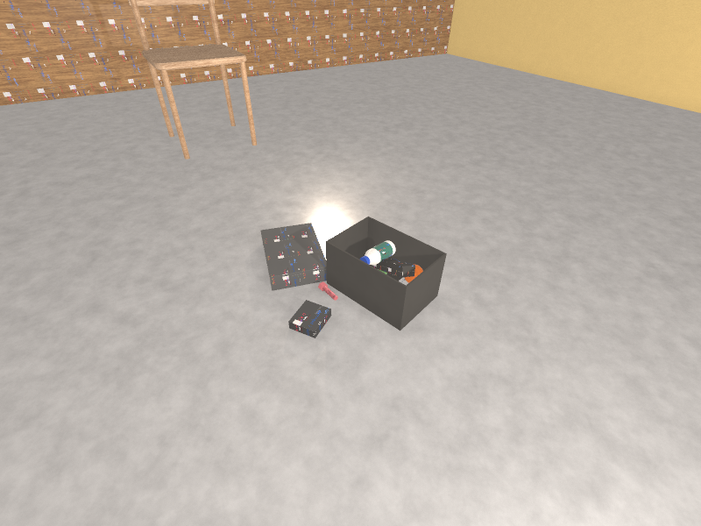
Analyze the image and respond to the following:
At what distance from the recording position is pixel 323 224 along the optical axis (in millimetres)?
1512

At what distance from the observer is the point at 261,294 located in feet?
3.89

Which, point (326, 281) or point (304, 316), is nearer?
point (304, 316)

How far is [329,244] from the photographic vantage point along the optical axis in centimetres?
112.2

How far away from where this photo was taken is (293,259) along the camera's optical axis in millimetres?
1234

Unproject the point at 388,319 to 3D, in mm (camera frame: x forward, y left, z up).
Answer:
(1091, -112, -165)

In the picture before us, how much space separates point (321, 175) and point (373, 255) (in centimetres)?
89.2

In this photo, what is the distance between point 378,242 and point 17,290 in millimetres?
1172

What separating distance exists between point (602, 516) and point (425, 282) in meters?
0.61

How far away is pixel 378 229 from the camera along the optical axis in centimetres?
123.3

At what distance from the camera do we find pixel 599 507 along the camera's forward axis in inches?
28.78

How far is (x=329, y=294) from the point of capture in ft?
3.85

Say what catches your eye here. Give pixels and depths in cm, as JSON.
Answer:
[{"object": "box", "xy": [310, 318], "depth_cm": 107.0}, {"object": "bottle", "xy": [378, 252], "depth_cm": 111.2}]

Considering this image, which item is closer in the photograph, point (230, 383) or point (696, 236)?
point (230, 383)

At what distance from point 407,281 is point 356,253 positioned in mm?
226

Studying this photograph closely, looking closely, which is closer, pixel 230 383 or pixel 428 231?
pixel 230 383

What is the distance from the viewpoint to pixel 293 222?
152.4 centimetres

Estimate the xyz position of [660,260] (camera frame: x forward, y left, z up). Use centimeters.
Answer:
(135.4, -112.5, 0.8)
